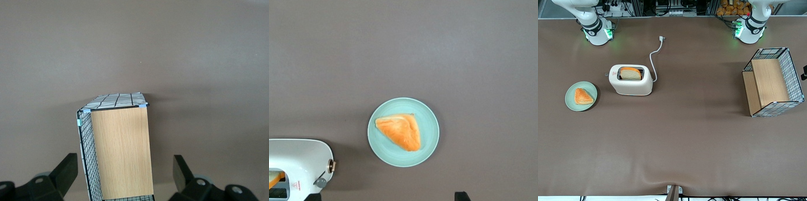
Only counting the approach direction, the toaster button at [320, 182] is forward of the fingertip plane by thirty-five centimetres.
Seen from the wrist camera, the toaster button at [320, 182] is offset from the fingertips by nineteen centimetres left.
